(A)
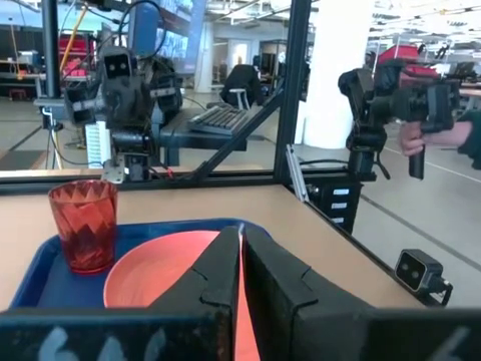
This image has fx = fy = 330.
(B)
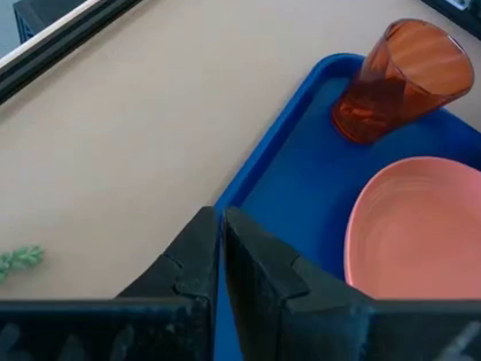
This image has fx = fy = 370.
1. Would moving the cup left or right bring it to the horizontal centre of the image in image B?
left
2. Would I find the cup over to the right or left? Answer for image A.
left
